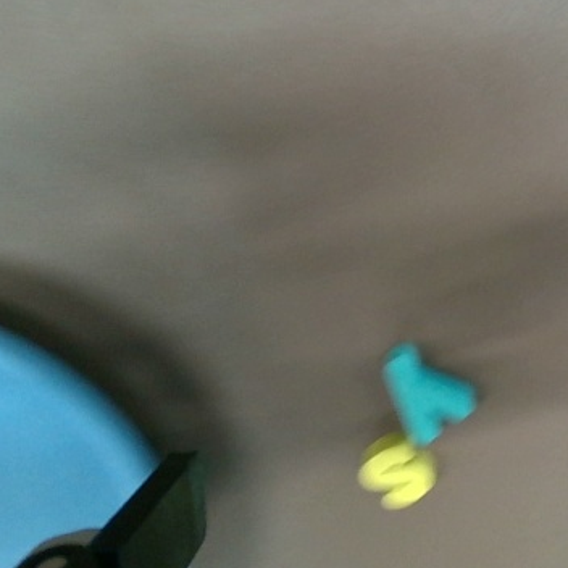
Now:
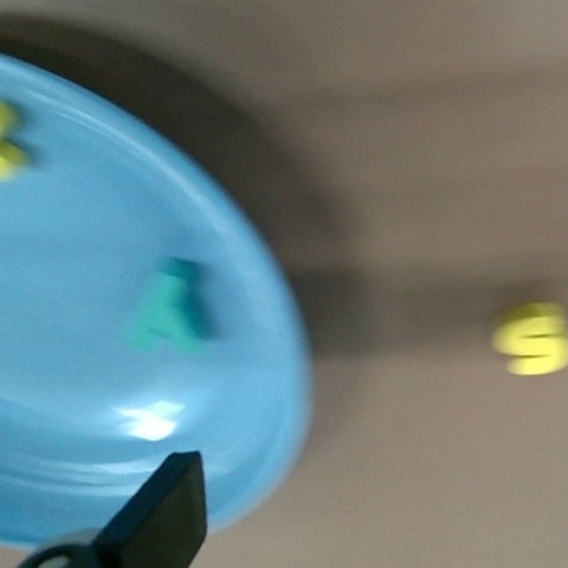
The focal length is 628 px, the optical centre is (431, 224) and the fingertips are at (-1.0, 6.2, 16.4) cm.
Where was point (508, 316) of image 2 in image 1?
[372, 450]
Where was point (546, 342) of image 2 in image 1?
[406, 471]
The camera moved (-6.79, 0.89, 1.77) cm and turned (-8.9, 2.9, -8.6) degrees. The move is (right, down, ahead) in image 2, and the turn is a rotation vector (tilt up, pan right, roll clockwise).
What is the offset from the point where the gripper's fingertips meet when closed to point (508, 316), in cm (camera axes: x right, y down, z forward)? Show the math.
In image 1: (372, 450)
Lens distortion: small
Without the rotation = (372, 450) rotated by (8.9, -2.9, 8.6) degrees = (318, 333)
Parallax in x = 318 - 508 = -190 px
Pixels from centre = 318 - 431 = -113 px
Depth = (focal length × move right - pixels from centre × move ahead) / parallax = (628 × (-6.79) - (-113) × 1.77) / (-190) = (-4264.12 - (-200.01)) / (-190) = -4064.11 / (-190) = 21.4 cm
Right of the camera = (x - centre x) × depth / focal length = (508 - 431) × 21.4 / 628 = 2.6 cm
Down from the camera = (y - centre y) × depth / focal length = (316 - 224) × 21.4 / 628 = 3.1 cm
Offset = (right, down, depth) - fingertips = (2.6, 3.1, 21.4) - (-1.0, 6.2, 16.4) = (3.6, -3.1, 5.0) cm
Is that point where the fingertips would close? no
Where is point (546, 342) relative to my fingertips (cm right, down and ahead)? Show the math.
In image 1: (406, 471)
Lens distortion: small
Without the rotation = (406, 471) rotated by (8.9, -2.9, 8.6) degrees = (348, 357)
Parallax in x = 348 - 546 = -198 px
Pixels from centre = 348 - 431 = -83 px
Depth = (focal length × move right - pixels from centre × move ahead) / parallax = (628 × (-6.79) - (-83) × 1.77) / (-198) = (-4264.12 - (-146.91)) / (-198) = -4117.21 / (-198) = 20.8 cm
Right of the camera = (x - centre x) × depth / focal length = (546 - 431) × 20.8 / 628 = 3.8 cm
Down from the camera = (y - centre y) × depth / focal length = (342 - 224) × 20.8 / 628 = 3.9 cm
Offset = (right, down, depth) - fingertips = (3.8, 3.9, 20.8) - (-1.0, 6.2, 16.4) = (4.8, -2.3, 4.4) cm
Is that point where the fingertips would close? no
